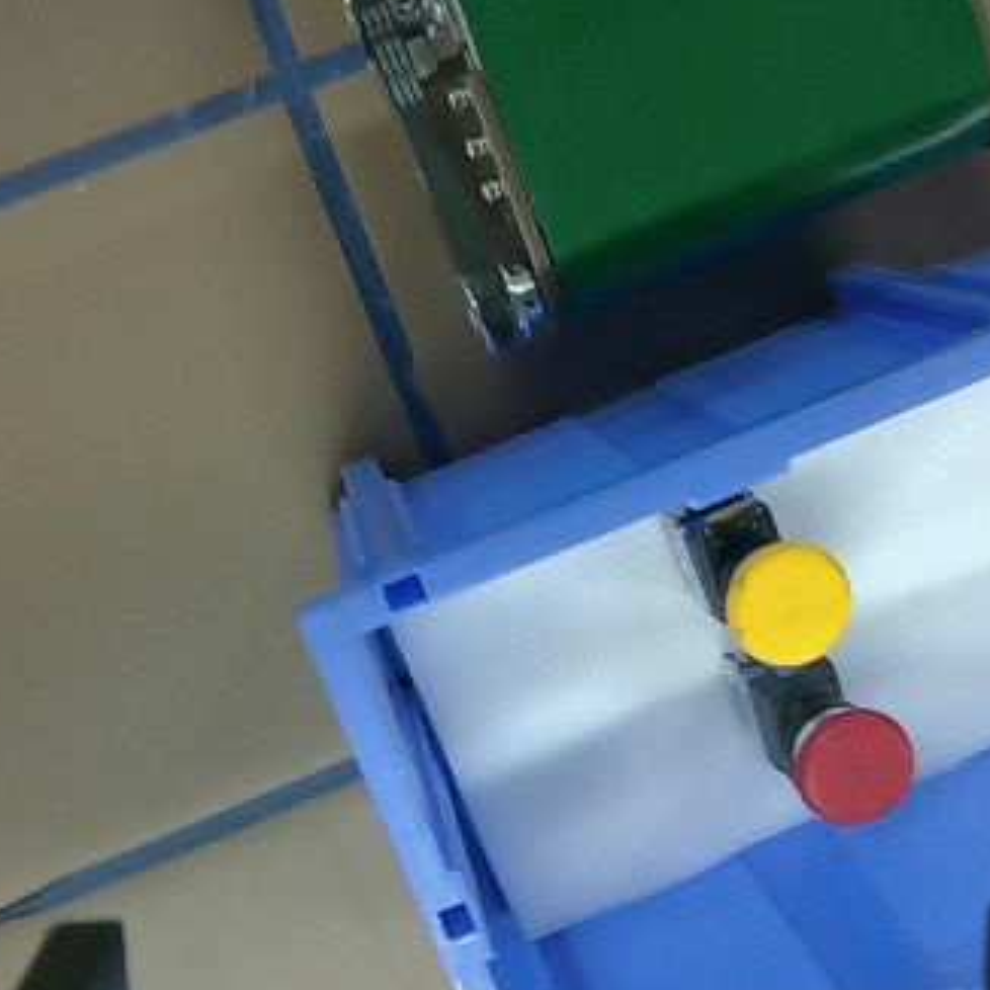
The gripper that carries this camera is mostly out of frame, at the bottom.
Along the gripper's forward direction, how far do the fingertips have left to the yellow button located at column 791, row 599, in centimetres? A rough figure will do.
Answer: 26 cm more.
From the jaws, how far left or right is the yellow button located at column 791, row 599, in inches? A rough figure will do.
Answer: Probably 4 in to the right.
